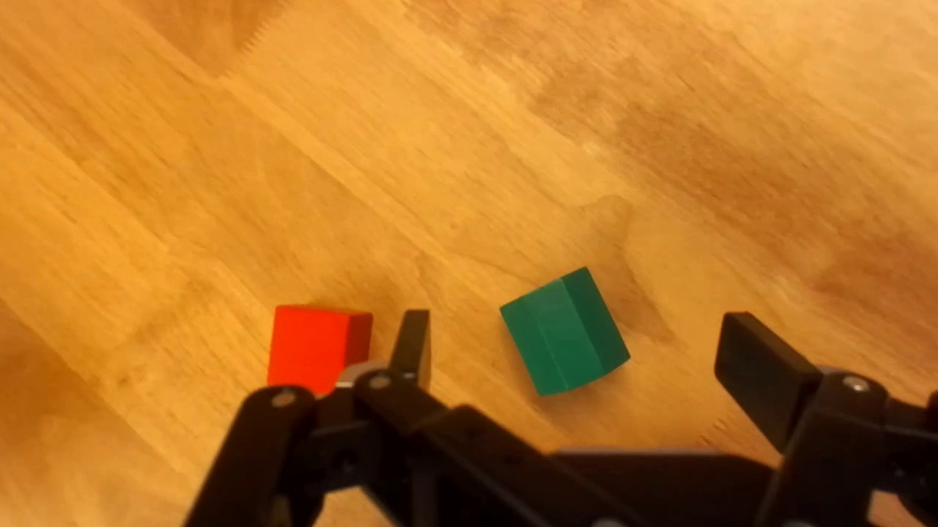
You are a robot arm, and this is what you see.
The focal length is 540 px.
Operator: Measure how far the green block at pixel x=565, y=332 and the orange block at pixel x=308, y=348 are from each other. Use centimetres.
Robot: 10.3
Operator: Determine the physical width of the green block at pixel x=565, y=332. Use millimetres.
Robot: 37
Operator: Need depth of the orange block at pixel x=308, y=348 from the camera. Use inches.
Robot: 8.5
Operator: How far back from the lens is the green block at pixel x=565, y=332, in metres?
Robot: 0.193
